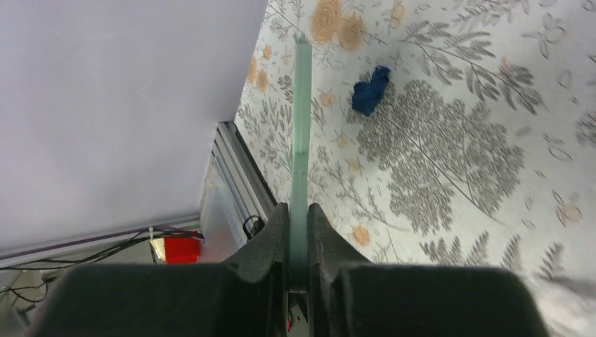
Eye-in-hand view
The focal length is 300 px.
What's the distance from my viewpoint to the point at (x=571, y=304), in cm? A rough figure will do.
16 centimeters
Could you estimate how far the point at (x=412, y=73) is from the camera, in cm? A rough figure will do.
23 centimeters
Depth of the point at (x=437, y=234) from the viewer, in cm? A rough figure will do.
22 centimeters
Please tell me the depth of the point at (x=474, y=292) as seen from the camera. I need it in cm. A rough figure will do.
3 centimeters
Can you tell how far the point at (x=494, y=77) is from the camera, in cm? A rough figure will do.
18 centimeters
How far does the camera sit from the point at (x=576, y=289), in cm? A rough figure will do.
16 centimeters
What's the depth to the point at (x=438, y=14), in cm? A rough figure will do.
21 centimeters
